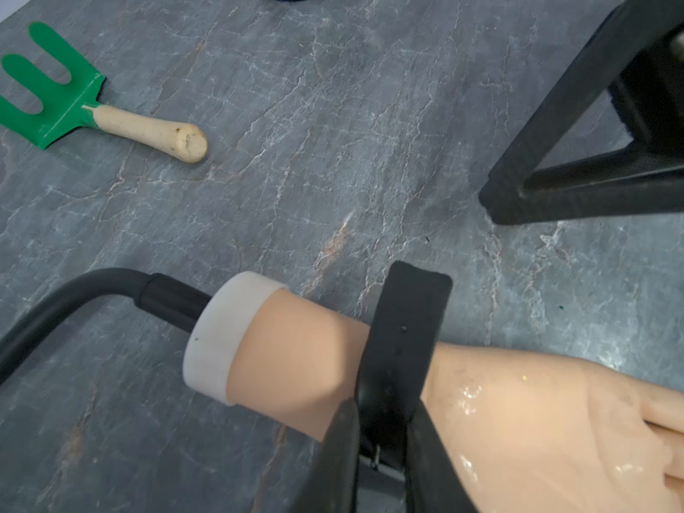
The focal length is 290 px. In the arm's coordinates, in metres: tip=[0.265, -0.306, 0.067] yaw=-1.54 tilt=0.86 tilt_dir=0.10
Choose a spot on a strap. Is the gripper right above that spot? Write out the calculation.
Strap: at (404, 337)
Spot straight below the gripper: (374, 415)
Error right in the picture ≈ 0.011 m
Error up in the picture ≈ 0.022 m
Picture right, in the arm's axes = (cos(yaw), sin(yaw)) = (cos(-1.54), sin(-1.54)) = (0.031, -1.000)
Picture up, in the arm's axes = (-sin(yaw), cos(yaw)) = (1.000, 0.031)
Move = error right * picture right + error up * picture up = 0.011 * (0.031, -1.000) + 0.022 * (1.000, 0.031) = (0.022, -0.010) m
Goal = tip + move = (0.265, -0.306) + (0.022, -0.010) = (0.287, -0.316) m
Length of the move = sqrt(0.022^2 + (-0.010)^2) = 0.024 m
Lined up (within 0.02 m)? 0.024 >= 0.02, so no
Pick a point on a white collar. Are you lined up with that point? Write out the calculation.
White collar: at (222, 337)
Spot straight below the gripper: (374, 415)
Error right in the picture ≈ -0.054 m
Error up in the picture ≈ 0.025 m
Picture right, in the arm's axes = (cos(yaw), sin(yaw)) = (cos(-1.54), sin(-1.54)) = (0.031, -1.000)
Picture up, in the arm's axes = (-sin(yaw), cos(yaw)) = (1.000, 0.031)
Move = error right * picture right + error up * picture up = -0.054 * (0.031, -1.000) + 0.025 * (1.000, 0.031) = (0.023, 0.055) m
Goal = tip + move = (0.265, -0.306) + (0.023, 0.055) = (0.288, -0.251) m
Length of the move = sqrt(0.023^2 + 0.055^2) = 0.060 m
Lined up (within 0.02 m)? 0.060 >= 0.02, so no
